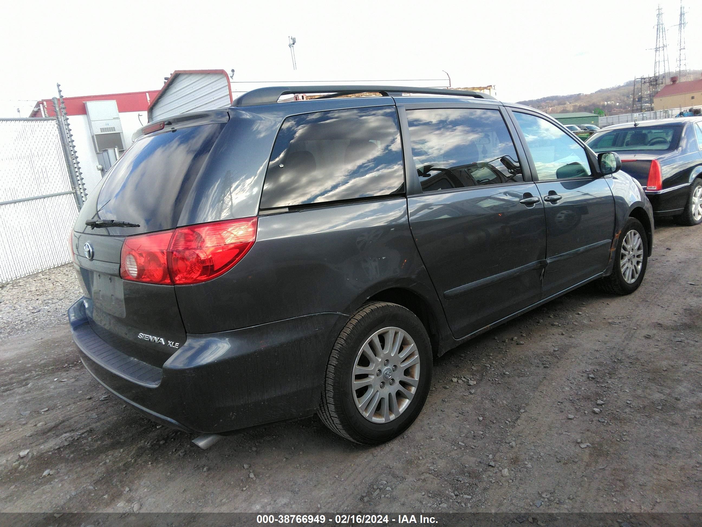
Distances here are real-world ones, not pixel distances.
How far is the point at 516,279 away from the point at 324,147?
173 cm

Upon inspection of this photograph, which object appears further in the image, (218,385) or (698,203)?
(698,203)

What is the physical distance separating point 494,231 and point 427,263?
0.67 m

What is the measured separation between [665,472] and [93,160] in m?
22.6

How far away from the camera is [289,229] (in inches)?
86.9

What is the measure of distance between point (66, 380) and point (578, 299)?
4.54 m

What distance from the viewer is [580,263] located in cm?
399

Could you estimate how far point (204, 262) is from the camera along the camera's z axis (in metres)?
2.03

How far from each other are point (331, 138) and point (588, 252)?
8.66 feet

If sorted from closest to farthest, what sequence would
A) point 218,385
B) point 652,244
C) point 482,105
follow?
point 218,385
point 482,105
point 652,244

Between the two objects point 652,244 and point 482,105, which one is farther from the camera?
point 652,244

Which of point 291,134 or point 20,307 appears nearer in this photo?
point 291,134

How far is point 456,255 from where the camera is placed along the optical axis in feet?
9.59

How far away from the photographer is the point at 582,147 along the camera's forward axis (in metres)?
4.22

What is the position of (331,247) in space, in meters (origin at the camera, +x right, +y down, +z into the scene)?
(-0.09, -0.08, 2.32)

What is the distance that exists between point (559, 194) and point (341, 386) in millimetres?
2374

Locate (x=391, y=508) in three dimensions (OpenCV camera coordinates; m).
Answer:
(0.18, 1.11, 2.21)

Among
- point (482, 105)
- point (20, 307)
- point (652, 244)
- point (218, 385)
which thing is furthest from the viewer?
point (20, 307)

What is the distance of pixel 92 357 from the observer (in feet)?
8.31

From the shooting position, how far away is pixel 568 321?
4.21 metres

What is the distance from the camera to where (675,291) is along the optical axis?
473cm

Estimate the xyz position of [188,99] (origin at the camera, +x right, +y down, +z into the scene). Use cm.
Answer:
(-523, -527, 1570)

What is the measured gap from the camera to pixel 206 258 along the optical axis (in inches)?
80.0
